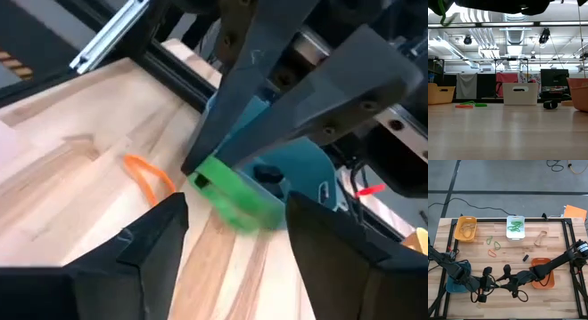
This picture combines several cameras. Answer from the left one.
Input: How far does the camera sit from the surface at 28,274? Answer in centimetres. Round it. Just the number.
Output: 3
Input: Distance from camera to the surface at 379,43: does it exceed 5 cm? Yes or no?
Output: yes
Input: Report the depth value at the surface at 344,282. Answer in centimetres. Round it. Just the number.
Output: 7
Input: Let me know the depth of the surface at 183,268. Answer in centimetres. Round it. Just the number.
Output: 28
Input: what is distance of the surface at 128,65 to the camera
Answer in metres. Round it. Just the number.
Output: 0.45
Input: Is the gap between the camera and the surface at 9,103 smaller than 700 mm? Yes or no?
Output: yes
